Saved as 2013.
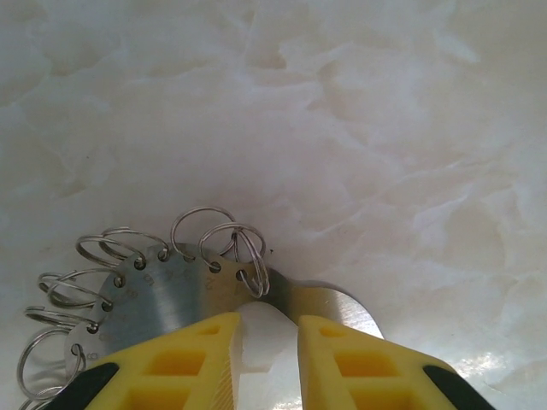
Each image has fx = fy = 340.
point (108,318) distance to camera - 12.1cm
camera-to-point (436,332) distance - 12.0cm
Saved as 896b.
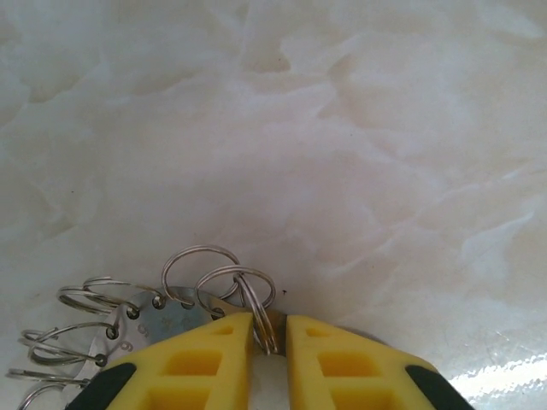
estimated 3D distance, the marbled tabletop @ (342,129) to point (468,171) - 3.7cm
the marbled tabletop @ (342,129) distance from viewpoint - 9.9cm
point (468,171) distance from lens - 9.4cm
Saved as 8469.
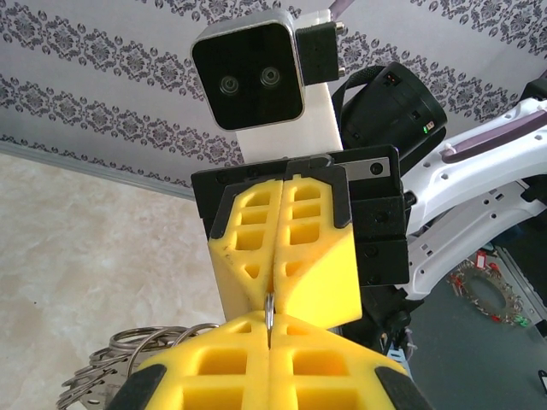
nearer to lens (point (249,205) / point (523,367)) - point (249,205)
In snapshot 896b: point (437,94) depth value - 9.6cm
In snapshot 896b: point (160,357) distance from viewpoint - 6.8cm
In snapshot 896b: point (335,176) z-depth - 9.9cm
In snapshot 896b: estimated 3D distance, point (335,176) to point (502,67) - 5.5cm
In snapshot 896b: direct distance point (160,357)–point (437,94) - 9.8cm
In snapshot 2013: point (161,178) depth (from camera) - 12.3cm
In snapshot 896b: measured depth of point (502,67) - 9.3cm
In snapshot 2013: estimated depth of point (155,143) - 12.4cm
